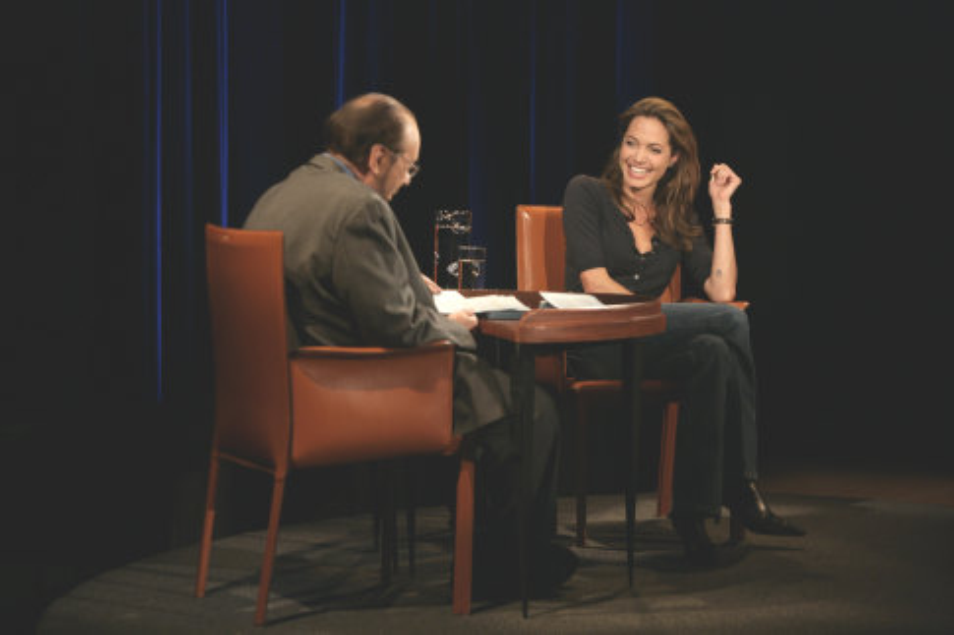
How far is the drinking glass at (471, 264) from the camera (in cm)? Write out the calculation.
Opposite edges: (471, 244), (471, 289)
Actual span ~ 13.3 cm
Span in pixels = 289 - 244 = 45 px
Focal length ~ 2170 px
Distance from the camera = focal length * actual span / span in pixels = 2170 * 13.3 / 45 = 641.4 cm
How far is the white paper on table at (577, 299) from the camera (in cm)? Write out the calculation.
Opposite edges: (542, 300), (602, 302)
Actual span ~ 15.0 cm
Span in pixels = sqrt((602 - 542)**2 + (302 - 300)**2) = 60 px
Distance from the camera = focal length * actual span / span in pixels = 2170 * 15.0 / 60 = 542.5 cm
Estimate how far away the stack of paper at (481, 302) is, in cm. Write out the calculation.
Opposite edges: (435, 306), (528, 307)
Actual span ~ 23.2 cm
Span in pixels = sqrt((528 - 435)**2 + (307 - 306)**2) = 93 px
Distance from the camera = focal length * actual span / span in pixels = 2170 * 23.2 / 93 = 541.3 cm
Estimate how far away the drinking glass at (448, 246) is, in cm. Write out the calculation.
Opposite edges: (453, 209), (451, 287)
Actual span ~ 22.9 cm
Span in pixels = sqrt((453 - 451)**2 + (287 - 209)**2) = 78 px
Distance from the camera = focal length * actual span / span in pixels = 2170 * 22.9 / 78 = 637.1 cm
